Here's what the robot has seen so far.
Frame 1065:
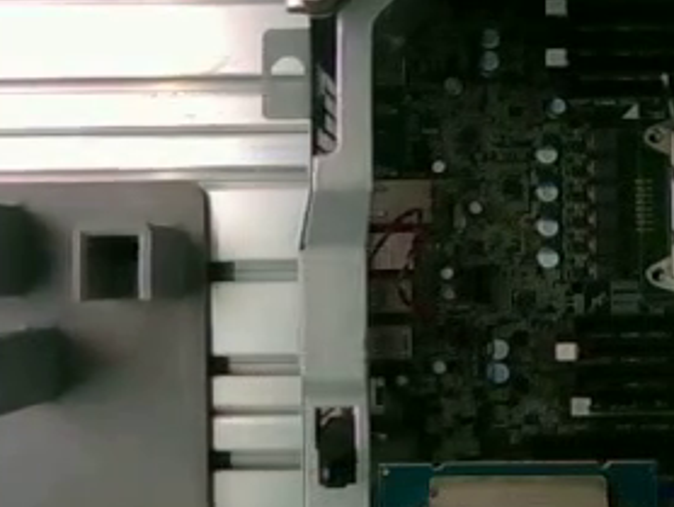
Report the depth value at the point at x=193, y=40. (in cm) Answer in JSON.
{"estimate_cm": 42.3}

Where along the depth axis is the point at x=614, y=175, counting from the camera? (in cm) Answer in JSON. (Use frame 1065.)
{"estimate_cm": 37.3}

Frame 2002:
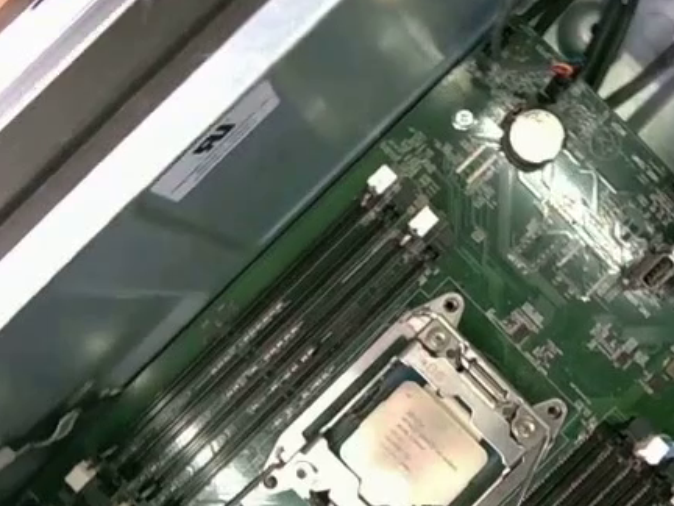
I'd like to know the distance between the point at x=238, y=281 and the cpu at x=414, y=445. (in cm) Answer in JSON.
{"estimate_cm": 8.9}

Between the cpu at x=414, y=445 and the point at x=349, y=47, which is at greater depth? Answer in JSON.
{"estimate": "cpu at x=414, y=445"}

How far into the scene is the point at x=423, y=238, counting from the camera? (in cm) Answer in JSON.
{"estimate_cm": 22.0}

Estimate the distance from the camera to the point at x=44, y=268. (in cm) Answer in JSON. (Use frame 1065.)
{"estimate_cm": 42.4}

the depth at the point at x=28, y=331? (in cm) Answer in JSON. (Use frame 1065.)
{"estimate_cm": 40.5}

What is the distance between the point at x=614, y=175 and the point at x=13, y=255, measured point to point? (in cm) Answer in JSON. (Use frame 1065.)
{"estimate_cm": 24.8}

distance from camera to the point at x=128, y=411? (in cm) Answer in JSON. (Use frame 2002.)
{"estimate_cm": 23.1}

